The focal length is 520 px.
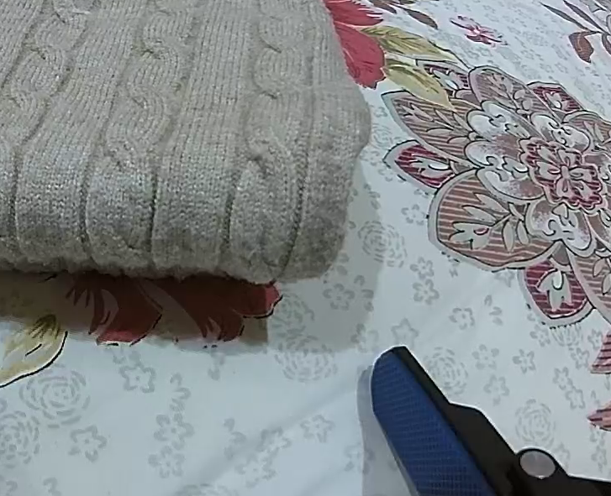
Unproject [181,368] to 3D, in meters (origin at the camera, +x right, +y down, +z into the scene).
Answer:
(-0.027, 0.027, 0.111)

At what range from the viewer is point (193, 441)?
4.02 inches

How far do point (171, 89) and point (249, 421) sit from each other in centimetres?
7.3

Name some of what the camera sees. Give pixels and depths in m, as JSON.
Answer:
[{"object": "bed", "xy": [537, 403], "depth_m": 0.126}]

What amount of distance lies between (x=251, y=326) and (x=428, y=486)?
5.6 centimetres

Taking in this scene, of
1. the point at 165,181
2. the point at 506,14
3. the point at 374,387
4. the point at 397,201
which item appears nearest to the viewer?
the point at 165,181

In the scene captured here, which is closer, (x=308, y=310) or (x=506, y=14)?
(x=308, y=310)

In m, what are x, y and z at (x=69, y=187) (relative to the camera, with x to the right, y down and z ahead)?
(-0.042, -0.011, 0.086)

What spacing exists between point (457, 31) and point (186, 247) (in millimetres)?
201

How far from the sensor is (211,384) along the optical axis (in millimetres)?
111

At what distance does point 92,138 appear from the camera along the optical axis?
0.295ft

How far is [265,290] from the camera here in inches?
5.00

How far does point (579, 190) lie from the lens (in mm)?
181

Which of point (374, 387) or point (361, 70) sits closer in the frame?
point (374, 387)

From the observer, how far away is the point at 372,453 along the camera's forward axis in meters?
0.110

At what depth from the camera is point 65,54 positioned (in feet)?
0.330

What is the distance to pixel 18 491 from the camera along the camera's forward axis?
0.086m

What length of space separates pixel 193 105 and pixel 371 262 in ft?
0.218
